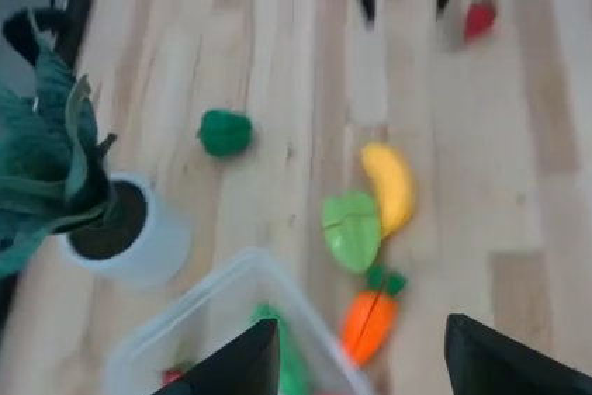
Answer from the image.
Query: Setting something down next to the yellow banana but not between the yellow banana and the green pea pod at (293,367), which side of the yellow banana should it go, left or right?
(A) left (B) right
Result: (B) right
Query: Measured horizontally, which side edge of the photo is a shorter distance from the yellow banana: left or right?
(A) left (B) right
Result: (B) right
